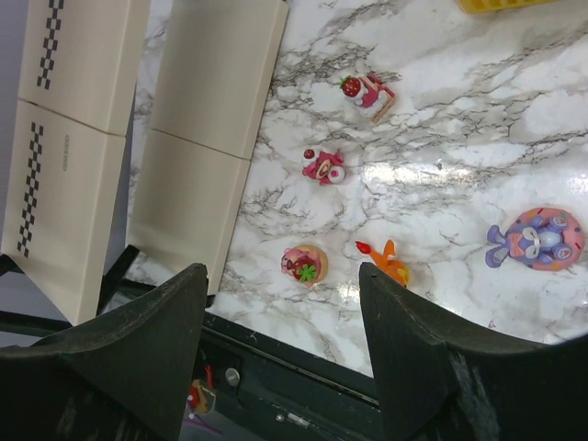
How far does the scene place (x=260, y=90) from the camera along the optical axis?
1.737 feet

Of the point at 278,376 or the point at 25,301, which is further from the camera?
the point at 25,301

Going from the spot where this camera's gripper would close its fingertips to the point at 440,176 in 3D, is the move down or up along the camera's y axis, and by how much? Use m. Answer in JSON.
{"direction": "up", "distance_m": 0.072}

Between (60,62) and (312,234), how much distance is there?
38.4 cm

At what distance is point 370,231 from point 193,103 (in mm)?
366

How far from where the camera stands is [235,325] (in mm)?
593

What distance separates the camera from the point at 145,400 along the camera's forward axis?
0.284 feet

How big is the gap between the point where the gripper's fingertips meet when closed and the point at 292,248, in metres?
0.357

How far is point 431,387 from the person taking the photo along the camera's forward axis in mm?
68

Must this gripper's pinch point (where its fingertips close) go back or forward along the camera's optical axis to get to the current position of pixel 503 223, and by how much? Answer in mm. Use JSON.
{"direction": "forward", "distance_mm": 230}

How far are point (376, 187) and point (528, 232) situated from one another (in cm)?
17.8

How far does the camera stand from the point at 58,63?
0.436 meters

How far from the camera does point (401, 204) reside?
1.439ft

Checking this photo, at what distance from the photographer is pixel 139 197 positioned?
689 millimetres

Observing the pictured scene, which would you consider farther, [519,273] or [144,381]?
[519,273]

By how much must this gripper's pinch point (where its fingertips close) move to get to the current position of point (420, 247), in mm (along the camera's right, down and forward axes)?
(153, 10, 279)

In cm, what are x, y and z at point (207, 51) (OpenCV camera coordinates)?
(-14.4, -27.5, 57.8)

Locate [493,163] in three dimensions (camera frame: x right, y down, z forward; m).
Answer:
(0.212, -0.063, 0.384)

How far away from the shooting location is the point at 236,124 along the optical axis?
548mm

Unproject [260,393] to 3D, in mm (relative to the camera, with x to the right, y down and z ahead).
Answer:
(-56, 269, 564)

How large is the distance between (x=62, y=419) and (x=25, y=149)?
0.564m

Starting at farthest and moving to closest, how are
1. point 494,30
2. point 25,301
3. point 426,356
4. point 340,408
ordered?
point 25,301 > point 340,408 > point 494,30 > point 426,356

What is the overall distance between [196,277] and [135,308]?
3.5 centimetres

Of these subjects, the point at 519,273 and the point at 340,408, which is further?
the point at 340,408

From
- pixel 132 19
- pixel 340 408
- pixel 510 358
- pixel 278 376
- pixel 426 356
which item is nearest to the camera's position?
pixel 510 358

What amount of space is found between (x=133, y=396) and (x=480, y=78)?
1.429ft

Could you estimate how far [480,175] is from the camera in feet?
1.282
